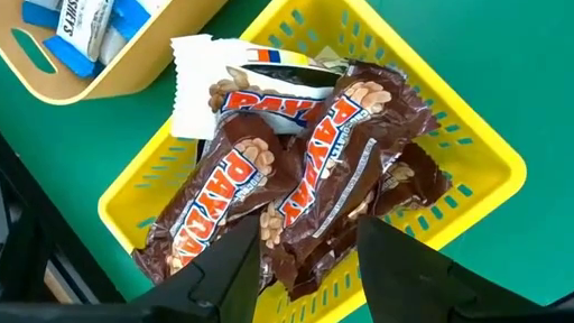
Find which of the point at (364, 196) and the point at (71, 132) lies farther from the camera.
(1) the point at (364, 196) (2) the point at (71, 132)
(2) the point at (71, 132)
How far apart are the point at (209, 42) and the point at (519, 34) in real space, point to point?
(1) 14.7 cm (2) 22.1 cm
(1) 14.7 cm
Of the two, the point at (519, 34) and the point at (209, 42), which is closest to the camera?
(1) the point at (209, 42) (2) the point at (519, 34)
(1) the point at (209, 42)
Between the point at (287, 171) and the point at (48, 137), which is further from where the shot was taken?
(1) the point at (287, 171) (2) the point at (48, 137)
(2) the point at (48, 137)
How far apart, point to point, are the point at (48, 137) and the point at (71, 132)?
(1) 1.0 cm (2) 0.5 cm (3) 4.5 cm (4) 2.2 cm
(4) 2.2 cm
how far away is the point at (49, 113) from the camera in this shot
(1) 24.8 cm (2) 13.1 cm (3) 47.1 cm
(1) 24.8 cm
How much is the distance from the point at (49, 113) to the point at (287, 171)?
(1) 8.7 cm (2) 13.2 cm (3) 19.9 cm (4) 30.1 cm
(3) 19.9 cm
